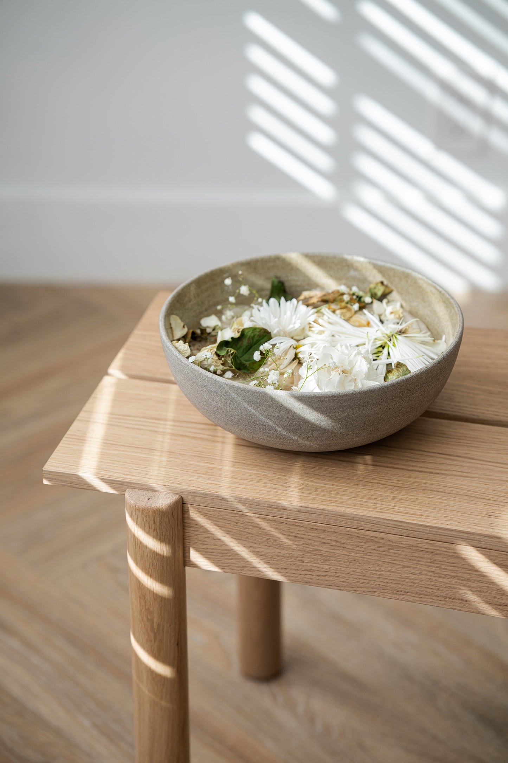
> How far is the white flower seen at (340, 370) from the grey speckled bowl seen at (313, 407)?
6 centimeters
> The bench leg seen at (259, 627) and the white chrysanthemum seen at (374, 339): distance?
52 centimeters
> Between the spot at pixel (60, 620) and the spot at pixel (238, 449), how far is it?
62 centimeters
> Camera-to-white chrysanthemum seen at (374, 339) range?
104 centimeters
